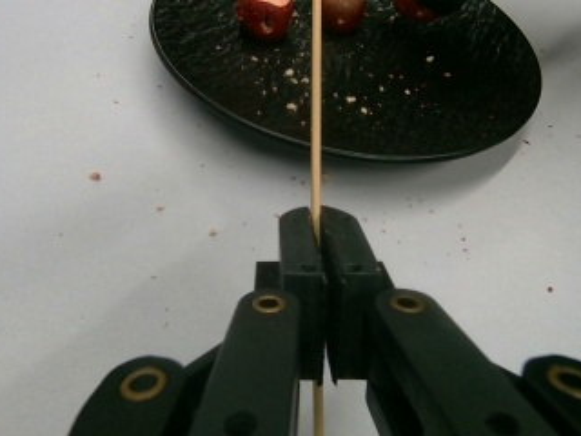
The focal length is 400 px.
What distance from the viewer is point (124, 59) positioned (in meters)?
0.208

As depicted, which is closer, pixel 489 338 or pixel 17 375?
pixel 17 375

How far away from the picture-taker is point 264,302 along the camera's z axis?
72 millimetres

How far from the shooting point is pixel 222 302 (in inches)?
5.44

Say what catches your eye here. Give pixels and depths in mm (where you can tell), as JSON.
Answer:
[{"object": "plate", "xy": [434, 100], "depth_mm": 203}, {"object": "skewer", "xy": [315, 118]}]

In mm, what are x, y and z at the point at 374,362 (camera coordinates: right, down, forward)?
(16, 27, 75)

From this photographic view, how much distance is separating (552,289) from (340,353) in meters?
0.124

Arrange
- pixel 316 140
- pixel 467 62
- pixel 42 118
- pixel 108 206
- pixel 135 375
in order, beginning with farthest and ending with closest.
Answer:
pixel 467 62 → pixel 42 118 → pixel 108 206 → pixel 316 140 → pixel 135 375

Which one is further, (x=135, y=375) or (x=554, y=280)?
(x=554, y=280)

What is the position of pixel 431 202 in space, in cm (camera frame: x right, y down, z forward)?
(6.2, -0.7, 17.8)

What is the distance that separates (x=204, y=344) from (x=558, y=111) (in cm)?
23.3

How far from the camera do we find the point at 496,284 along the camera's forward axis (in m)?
0.158

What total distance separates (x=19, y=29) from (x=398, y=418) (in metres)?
0.262

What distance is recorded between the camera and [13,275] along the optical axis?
0.436 ft

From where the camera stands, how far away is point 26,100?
0.594 ft

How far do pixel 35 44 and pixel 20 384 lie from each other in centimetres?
17.9

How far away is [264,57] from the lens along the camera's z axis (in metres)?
0.207

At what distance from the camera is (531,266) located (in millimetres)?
165
